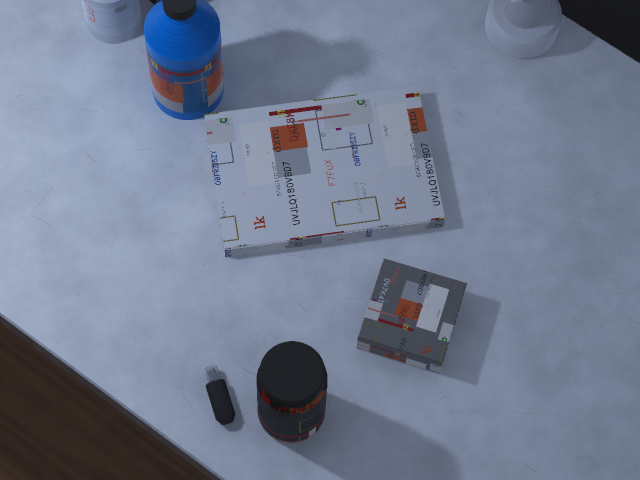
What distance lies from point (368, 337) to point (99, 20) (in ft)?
1.331

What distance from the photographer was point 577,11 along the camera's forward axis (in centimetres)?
202.2

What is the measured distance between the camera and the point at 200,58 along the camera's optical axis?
5.092ft

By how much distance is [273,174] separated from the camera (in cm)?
161.4

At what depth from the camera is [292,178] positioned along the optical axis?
161.3 centimetres

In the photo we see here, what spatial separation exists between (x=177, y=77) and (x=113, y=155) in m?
0.113

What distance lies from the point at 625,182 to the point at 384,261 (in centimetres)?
25.3

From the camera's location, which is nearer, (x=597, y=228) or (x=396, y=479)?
(x=396, y=479)

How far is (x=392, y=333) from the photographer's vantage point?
60.64 inches

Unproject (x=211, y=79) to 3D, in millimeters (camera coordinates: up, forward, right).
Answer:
(149, 1601, -101)

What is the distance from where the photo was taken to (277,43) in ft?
5.541

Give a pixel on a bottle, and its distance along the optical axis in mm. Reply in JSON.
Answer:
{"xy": [184, 57], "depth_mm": 1545}

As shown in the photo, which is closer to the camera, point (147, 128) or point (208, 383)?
point (208, 383)

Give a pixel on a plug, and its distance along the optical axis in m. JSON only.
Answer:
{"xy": [219, 396], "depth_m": 1.529}

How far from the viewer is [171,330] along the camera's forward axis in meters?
1.568

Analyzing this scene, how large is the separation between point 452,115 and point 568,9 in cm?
43.2

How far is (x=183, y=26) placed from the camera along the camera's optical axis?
1.528 metres

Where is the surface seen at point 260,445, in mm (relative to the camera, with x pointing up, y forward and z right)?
(-182, 1527, -53)
